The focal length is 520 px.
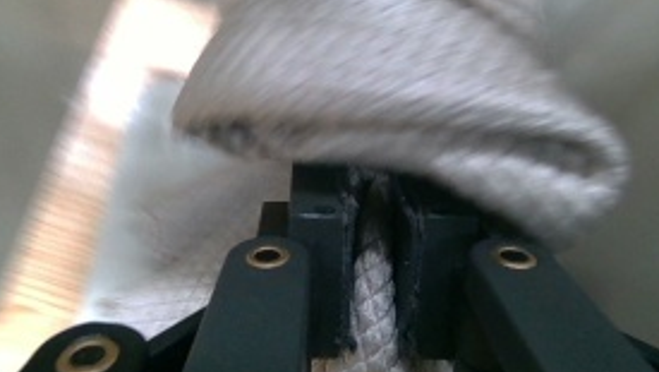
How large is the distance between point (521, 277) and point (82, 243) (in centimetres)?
9.7

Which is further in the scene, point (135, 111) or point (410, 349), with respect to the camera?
point (135, 111)

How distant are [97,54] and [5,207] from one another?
0.045 metres

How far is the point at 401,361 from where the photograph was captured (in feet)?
0.293

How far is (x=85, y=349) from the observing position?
6.1cm

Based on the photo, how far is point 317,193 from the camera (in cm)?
8.5

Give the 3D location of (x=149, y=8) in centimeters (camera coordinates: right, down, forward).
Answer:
(-5.1, -5.0, 14.2)

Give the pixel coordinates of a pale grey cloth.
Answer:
(396, 39)

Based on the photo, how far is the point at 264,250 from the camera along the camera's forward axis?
75 millimetres

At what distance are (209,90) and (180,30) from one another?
0.161 feet

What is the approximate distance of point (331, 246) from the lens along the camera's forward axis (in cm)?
8.0

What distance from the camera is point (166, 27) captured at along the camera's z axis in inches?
5.57

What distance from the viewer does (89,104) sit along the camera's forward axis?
13.1 cm

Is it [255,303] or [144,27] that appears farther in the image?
[144,27]

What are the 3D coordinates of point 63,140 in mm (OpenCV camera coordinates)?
(-66, -11, 127)

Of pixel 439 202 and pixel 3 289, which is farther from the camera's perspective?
pixel 3 289

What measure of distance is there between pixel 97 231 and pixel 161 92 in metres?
0.040

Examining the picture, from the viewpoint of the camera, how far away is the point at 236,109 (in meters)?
0.100
